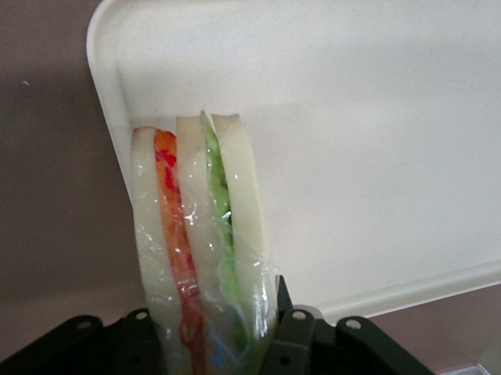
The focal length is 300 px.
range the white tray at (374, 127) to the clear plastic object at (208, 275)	159 mm.
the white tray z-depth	212 mm.
